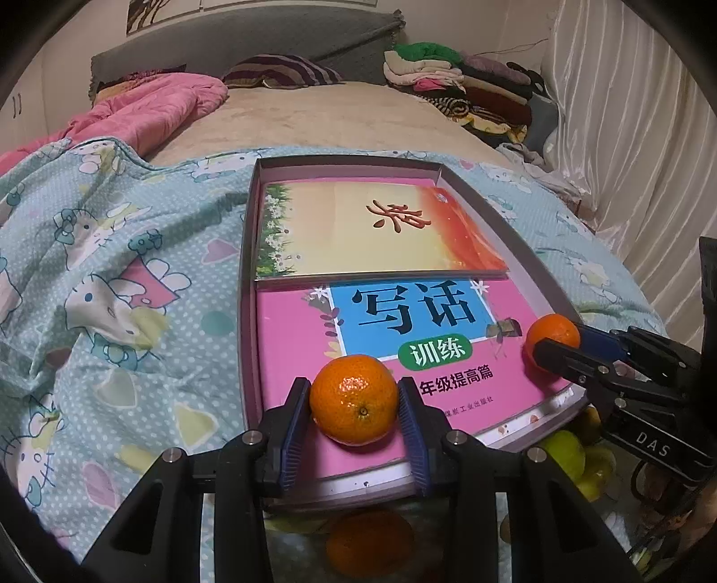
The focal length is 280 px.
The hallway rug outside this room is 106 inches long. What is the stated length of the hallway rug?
The hallway rug is stated to be 106 inches long.
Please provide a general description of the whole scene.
A black gripper is positioned around an orange fruit above a shallow box that holds printed covers with Chinese characters. The box rests on a light blue patterned cloth on a bed, and another gripper arm is visible at the right near a second orange fruit. Folded textiles, a pink blanket and a pale curtain can be seen in the background.
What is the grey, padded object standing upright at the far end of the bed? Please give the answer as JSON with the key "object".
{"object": "headboard"}
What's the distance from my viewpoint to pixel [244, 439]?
Around 2.9 inches
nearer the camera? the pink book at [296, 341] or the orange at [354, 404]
The orange
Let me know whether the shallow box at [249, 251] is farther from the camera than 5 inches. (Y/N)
Y
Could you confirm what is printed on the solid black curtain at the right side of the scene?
The curtain is pale, not black.
